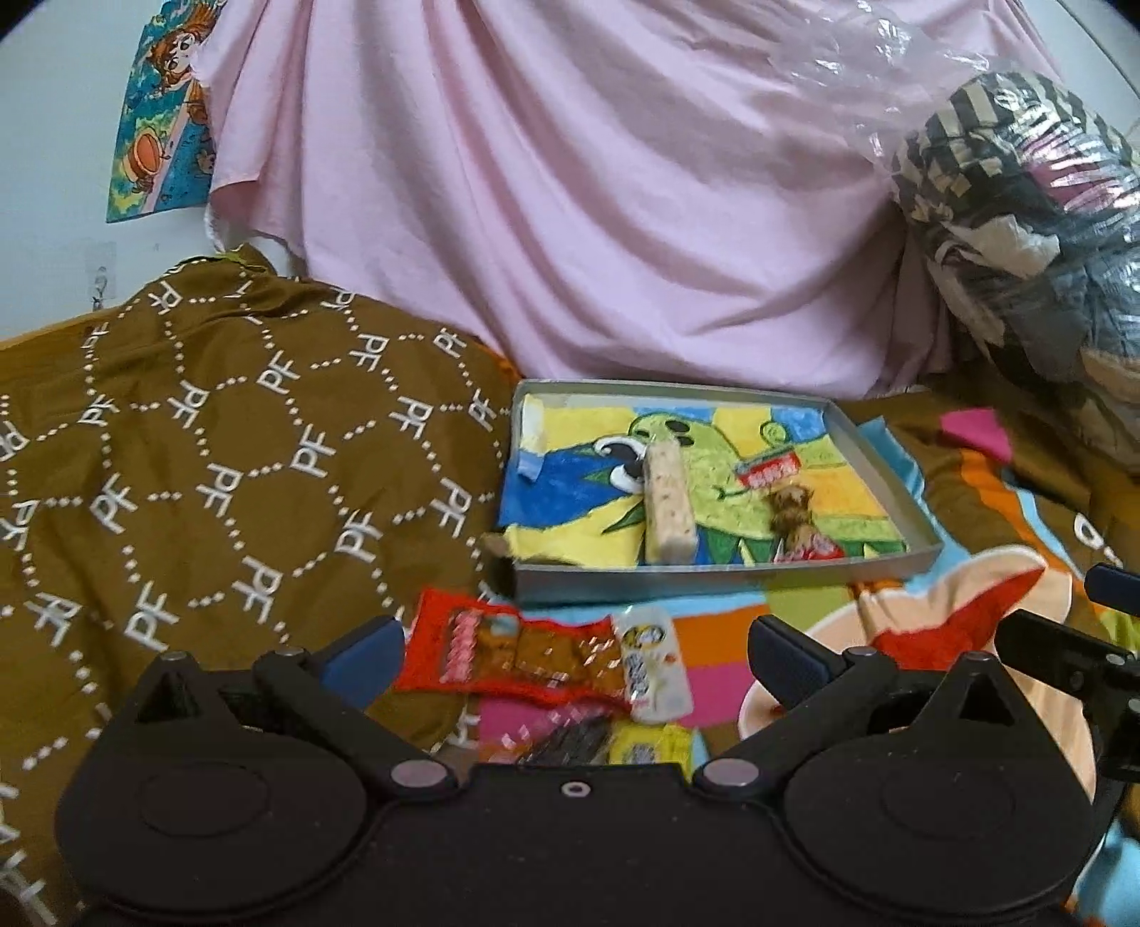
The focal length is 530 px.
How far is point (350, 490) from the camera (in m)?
0.320
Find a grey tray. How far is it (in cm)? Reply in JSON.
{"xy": [883, 475], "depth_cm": 45.1}
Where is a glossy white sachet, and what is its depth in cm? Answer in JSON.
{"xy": [653, 667], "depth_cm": 30.7}
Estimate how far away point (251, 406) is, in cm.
31.2
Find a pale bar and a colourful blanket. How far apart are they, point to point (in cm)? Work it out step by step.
Pale bar: pixel (668, 503), depth ≈ 37.9 cm
Colourful blanket: pixel (720, 642), depth ≈ 33.7 cm
Gap in the image plane ≈ 9.7 cm
Depth gap = 37.9 - 33.7 = 4.2 cm
Straight-line distance = √(gap in the image plane² + depth gap²) = √(9.7² + 4.2²) = 10.6 cm
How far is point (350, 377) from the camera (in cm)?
35.8
